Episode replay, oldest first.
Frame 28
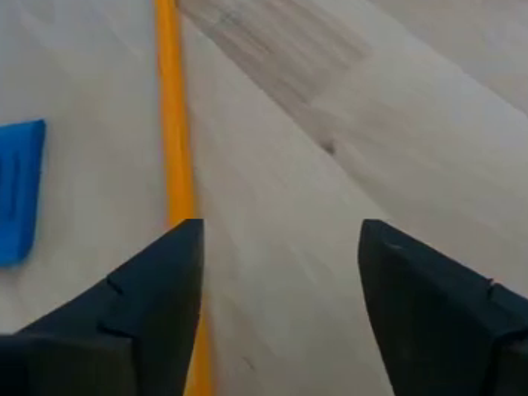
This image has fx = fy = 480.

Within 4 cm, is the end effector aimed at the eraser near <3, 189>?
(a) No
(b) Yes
a
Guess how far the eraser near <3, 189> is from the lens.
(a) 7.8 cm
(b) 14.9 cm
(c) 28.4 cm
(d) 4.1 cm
b
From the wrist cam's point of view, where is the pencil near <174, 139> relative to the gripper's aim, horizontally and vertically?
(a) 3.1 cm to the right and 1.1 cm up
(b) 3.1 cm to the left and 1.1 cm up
b
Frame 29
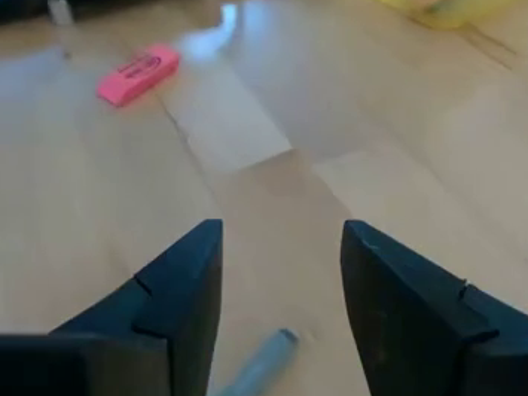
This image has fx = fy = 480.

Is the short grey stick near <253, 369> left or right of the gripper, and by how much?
0.7 cm to the left
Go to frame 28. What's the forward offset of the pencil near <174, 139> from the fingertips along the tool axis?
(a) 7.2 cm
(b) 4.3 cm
b
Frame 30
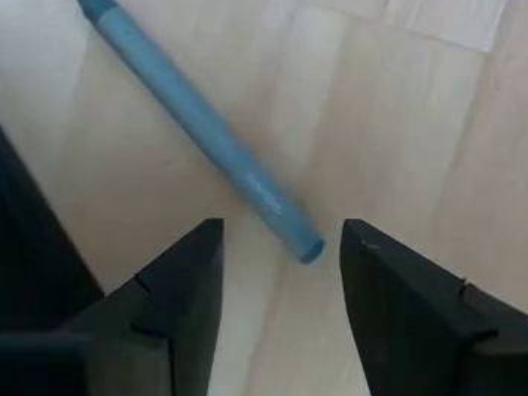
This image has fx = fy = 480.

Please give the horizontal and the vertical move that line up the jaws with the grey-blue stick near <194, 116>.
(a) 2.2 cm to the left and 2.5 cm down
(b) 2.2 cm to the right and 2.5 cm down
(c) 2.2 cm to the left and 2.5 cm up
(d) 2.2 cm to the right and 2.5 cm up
c
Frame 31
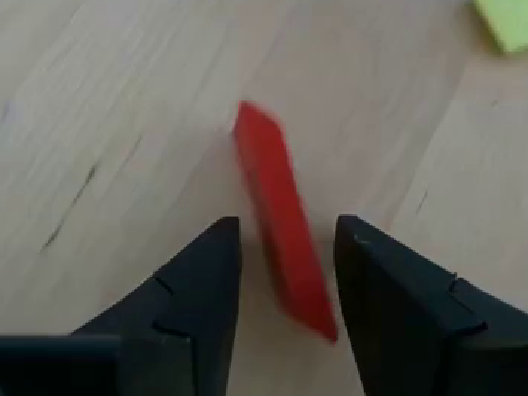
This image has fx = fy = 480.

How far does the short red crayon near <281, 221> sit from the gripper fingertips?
1.4 cm
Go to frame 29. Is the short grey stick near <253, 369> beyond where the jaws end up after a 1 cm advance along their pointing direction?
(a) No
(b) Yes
b
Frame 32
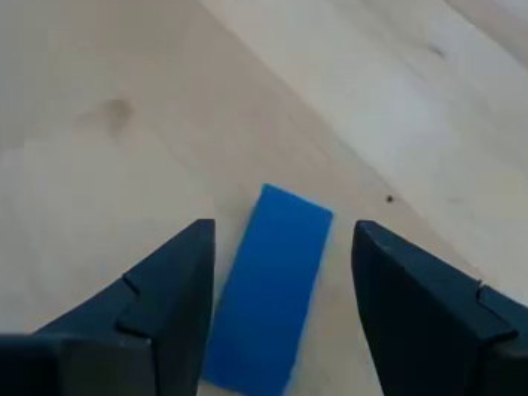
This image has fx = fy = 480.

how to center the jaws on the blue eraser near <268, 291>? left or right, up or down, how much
0.4 cm to the left and 1.4 cm down
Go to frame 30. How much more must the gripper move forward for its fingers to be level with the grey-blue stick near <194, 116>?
1.5 cm
